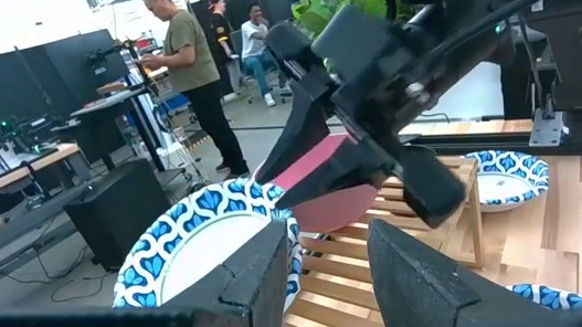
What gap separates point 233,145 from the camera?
317.0 cm

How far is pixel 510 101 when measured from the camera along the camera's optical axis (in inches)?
42.29

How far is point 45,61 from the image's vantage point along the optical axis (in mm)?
2682

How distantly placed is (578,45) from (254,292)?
2.114 feet

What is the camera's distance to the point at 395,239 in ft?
0.288

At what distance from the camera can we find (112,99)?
2992 mm

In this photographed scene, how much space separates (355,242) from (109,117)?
3.176 m

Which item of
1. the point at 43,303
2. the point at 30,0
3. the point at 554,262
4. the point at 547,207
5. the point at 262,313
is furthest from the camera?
the point at 30,0

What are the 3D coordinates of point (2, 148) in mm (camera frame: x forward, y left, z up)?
(2450, 1971, 101)

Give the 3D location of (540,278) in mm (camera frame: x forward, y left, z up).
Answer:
(454, -325, -150)

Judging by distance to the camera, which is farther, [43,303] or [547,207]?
[43,303]

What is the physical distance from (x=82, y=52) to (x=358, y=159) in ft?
10.494

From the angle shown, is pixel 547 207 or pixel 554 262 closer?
pixel 554 262

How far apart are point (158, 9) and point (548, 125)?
96.51 inches

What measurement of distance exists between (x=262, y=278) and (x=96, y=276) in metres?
2.724

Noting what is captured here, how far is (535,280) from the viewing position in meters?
0.454

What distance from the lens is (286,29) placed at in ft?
0.910

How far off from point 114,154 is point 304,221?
3.399 meters

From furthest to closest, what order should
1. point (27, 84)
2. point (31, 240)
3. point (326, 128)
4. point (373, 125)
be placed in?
point (27, 84), point (31, 240), point (326, 128), point (373, 125)

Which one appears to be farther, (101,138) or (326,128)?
(101,138)

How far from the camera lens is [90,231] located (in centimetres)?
224.1

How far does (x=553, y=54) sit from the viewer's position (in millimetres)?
543

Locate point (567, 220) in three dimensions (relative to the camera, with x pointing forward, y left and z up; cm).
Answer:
(52.9, -41.8, -8.6)
